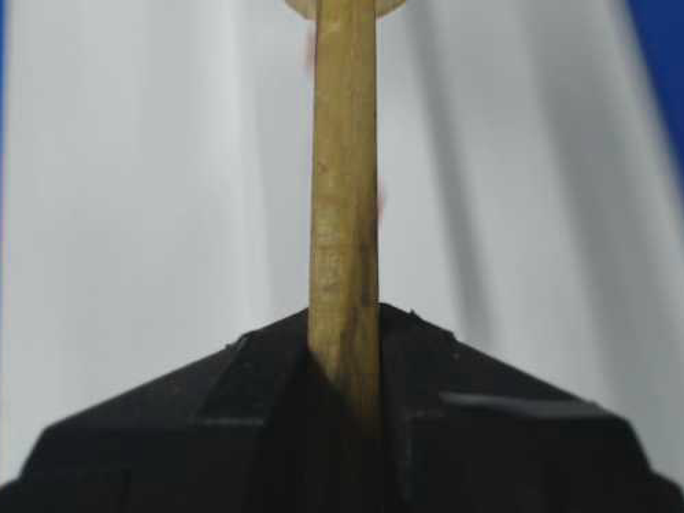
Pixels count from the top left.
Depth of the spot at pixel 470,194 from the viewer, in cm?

31.1

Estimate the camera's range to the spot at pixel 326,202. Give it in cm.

13.5

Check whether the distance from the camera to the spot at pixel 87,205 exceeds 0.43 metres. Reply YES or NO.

NO

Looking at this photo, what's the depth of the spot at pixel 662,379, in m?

0.284

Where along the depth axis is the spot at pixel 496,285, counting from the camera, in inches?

11.7

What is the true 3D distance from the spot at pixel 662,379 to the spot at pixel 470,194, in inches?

3.5

